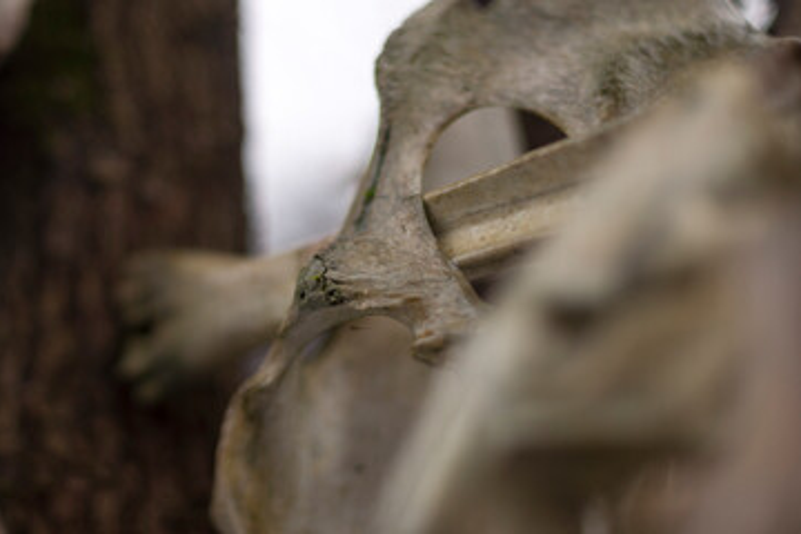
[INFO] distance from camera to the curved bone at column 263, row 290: 51.4 centimeters
